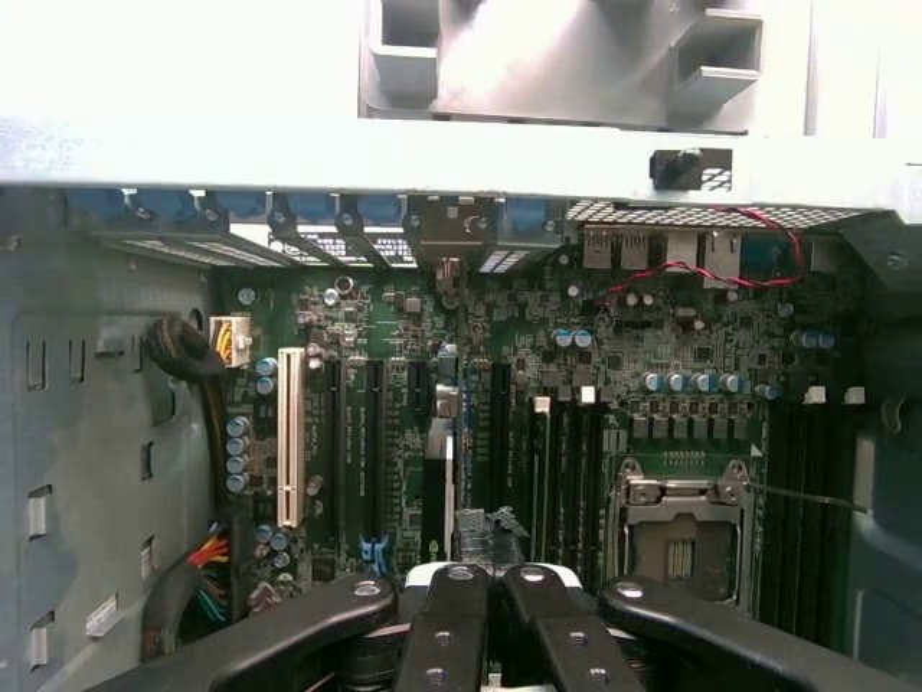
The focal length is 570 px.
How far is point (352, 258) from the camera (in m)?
0.24
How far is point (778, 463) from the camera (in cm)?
29.0
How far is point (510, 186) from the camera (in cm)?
13.1
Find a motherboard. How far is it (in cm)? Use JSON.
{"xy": [597, 411], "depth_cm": 27.9}
